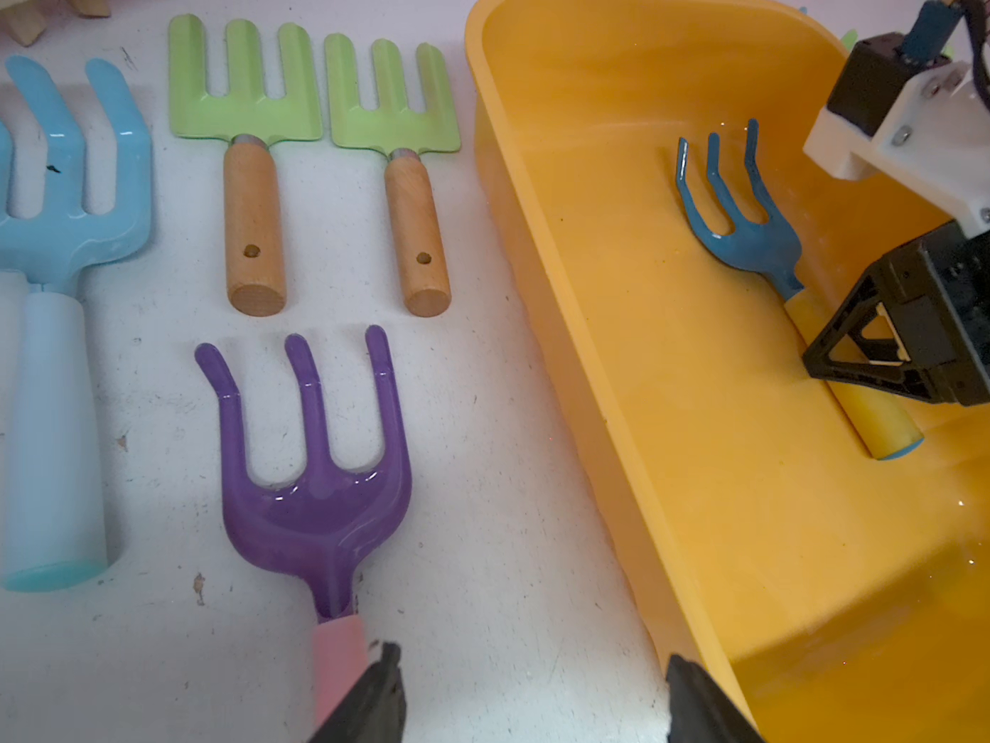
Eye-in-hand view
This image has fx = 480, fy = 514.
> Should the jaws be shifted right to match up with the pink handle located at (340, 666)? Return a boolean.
false
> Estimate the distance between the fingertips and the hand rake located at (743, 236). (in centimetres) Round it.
29
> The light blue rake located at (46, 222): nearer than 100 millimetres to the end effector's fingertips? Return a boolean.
false
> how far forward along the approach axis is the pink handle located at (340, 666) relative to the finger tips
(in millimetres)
49
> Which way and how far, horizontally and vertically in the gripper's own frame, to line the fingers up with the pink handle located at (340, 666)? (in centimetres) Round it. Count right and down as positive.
-7, 6
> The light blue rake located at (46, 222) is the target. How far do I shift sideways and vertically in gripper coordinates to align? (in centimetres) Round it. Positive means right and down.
-20, -7
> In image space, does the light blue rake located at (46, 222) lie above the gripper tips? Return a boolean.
true
